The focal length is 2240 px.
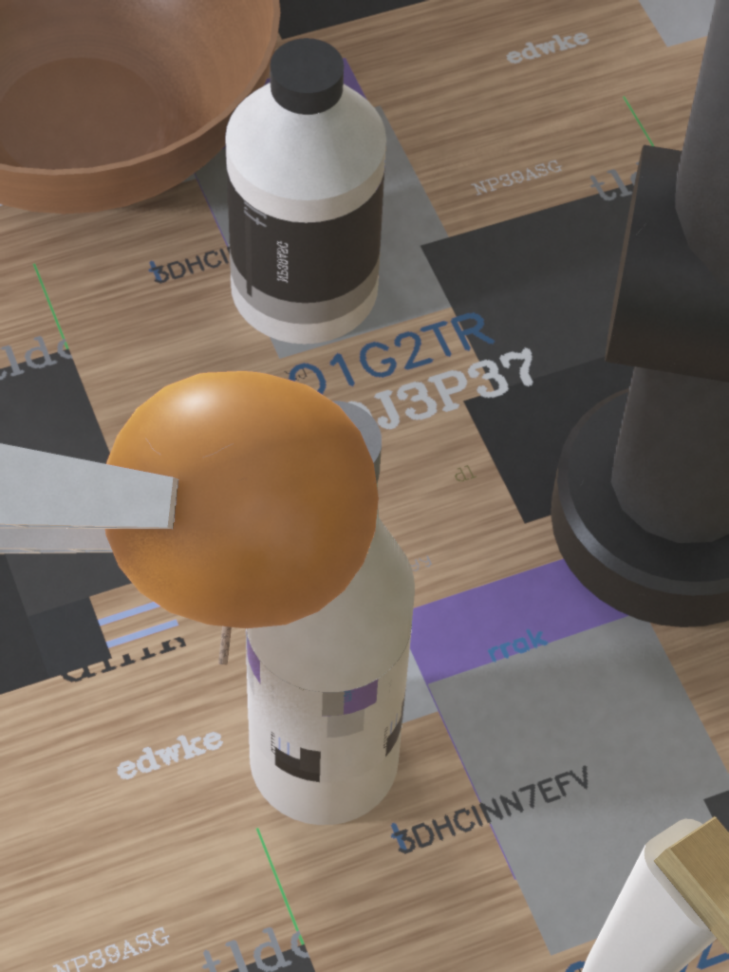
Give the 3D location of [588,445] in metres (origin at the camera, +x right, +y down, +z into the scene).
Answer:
(0.094, -0.017, 0.947)

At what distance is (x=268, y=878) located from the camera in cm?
87.6

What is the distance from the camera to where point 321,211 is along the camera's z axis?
3.070 ft

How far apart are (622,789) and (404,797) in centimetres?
8.8

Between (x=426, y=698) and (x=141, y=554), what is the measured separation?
35.6 centimetres

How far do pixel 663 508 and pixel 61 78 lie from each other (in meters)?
0.386

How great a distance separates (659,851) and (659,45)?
0.692 m

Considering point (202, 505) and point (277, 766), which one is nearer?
point (202, 505)

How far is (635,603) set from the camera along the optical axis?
3.047 feet

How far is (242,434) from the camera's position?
0.572 m

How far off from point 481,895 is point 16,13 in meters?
0.497

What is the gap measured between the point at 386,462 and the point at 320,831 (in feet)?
0.580

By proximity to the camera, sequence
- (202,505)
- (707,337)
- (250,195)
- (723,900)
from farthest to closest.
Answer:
(250,195) → (707,337) → (202,505) → (723,900)

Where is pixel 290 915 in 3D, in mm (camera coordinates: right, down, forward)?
(-28, 166, 868)

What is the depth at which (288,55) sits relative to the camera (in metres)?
0.912

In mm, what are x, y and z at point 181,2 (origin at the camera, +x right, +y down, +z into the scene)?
(-89, -235, 1089)

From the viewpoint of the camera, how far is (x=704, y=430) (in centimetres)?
85.3

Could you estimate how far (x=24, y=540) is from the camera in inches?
25.78

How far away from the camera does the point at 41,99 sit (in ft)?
3.551

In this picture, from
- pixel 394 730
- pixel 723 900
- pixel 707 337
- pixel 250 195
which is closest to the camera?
pixel 723 900

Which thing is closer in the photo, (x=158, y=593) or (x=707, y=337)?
(x=158, y=593)

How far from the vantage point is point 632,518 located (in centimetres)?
92.7
